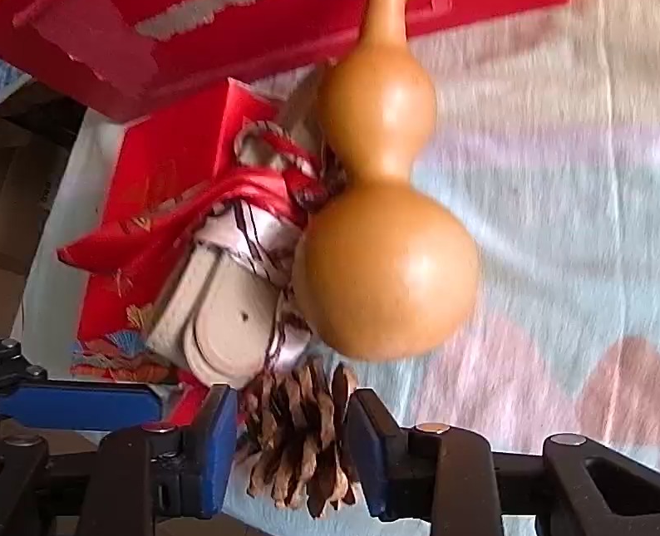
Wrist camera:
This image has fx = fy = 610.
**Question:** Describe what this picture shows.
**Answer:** A gripper with black and blue jaws is around a pine cone on a pastel patterned cloth, beside a shiny tan gourd, a rolled pale strap-like item tied with a red and white scarf or ribbon, and red boxes or box-like objects.

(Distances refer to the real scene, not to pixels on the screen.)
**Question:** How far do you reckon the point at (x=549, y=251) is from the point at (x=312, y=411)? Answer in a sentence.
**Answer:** They're about 3.7 inches apart.

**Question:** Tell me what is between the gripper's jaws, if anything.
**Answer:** A brown pine cone is between the gripper's jaws.

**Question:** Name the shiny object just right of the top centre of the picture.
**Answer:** It is a smooth, tan bottle gourd.

